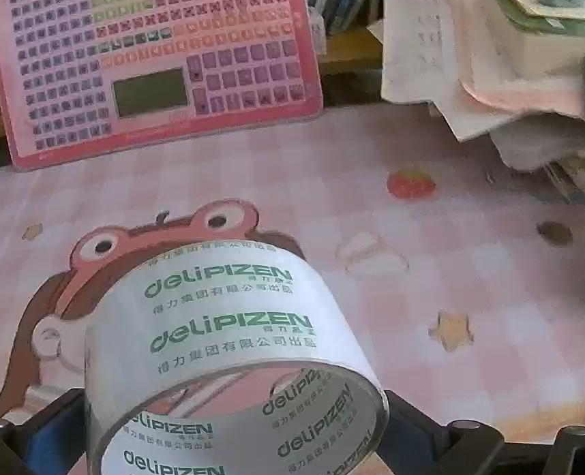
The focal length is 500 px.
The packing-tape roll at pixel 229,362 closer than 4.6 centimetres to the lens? no
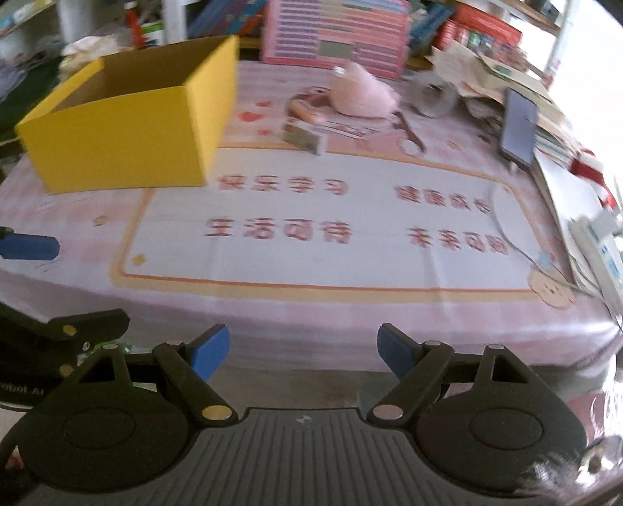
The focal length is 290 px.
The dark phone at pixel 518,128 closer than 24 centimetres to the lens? no
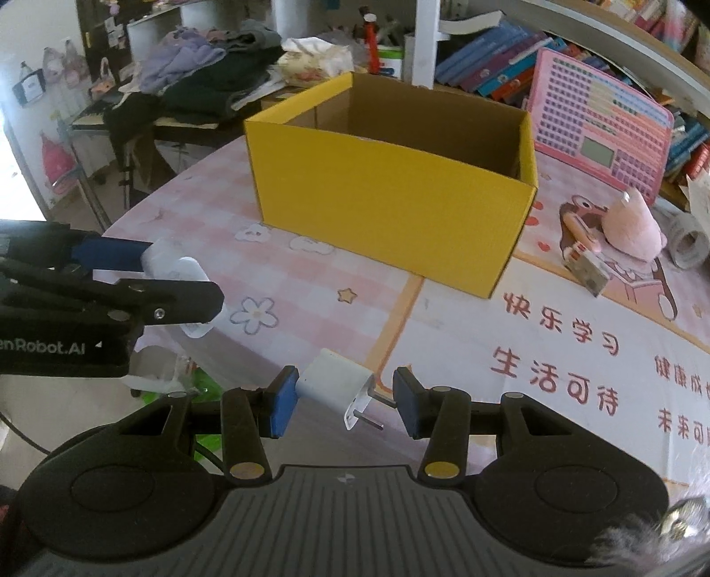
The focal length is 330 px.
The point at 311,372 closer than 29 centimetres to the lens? yes
